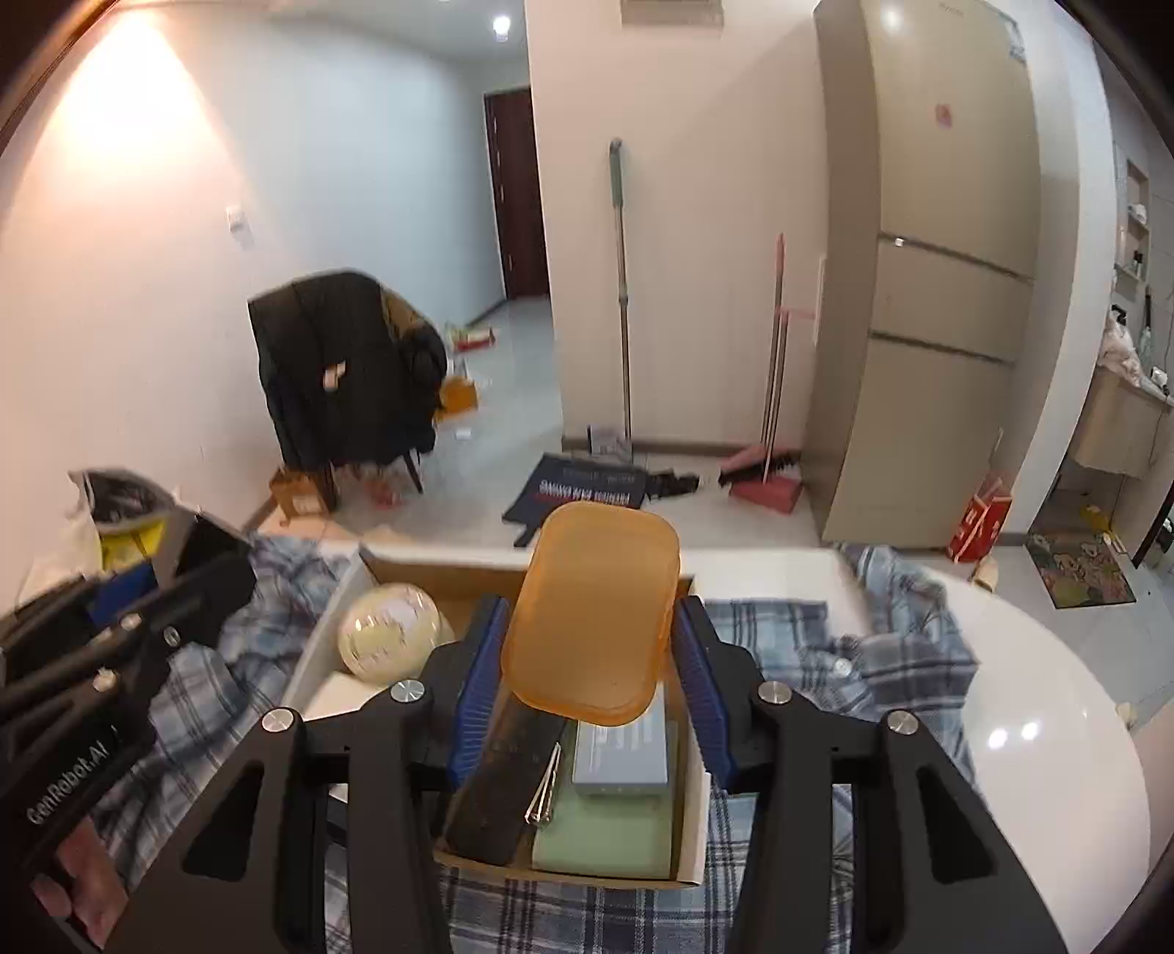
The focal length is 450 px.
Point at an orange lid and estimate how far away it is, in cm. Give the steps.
Position in the image: (593, 617)
Opposite edges: (520, 592), (669, 631)
Apparent size = sqrt((669 - 520)^2 + (631 - 592)^2) = 154 px
True size ≈ 4.0 cm
Distance = focal length * true size / apparent size = 450 * 4.0 / 154 = 11.7 cm
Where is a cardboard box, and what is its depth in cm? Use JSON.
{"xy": [454, 588], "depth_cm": 30.5}
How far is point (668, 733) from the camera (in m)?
0.229
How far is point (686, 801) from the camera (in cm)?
18.9
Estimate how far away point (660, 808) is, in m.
0.191
